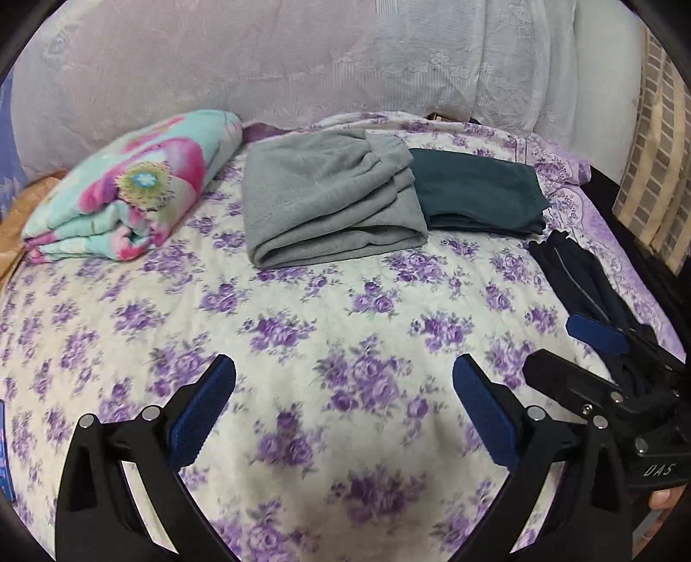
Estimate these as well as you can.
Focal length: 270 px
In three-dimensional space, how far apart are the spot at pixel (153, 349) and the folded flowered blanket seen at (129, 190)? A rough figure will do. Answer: 0.21 metres
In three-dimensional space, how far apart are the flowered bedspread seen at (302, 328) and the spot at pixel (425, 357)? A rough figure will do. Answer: 0.12 metres
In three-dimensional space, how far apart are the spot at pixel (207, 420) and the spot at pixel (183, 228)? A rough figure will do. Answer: 0.33 metres
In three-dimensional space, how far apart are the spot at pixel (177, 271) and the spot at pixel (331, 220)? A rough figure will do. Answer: 0.20 metres
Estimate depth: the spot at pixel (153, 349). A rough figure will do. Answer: 0.20 metres
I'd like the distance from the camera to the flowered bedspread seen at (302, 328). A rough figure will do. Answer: 0.24 metres
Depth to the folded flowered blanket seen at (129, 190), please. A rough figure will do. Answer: 0.24 metres
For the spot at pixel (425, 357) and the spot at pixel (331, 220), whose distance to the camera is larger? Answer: The spot at pixel (331, 220)
